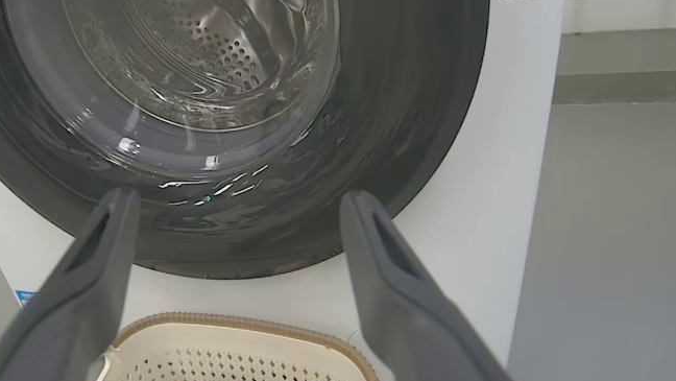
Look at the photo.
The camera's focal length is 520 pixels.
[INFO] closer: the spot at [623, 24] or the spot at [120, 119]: the spot at [120, 119]
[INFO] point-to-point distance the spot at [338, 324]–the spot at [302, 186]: 19.4 centimeters
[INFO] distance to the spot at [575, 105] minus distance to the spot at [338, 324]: 64.6 centimeters
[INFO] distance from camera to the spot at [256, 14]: 41.2 centimeters
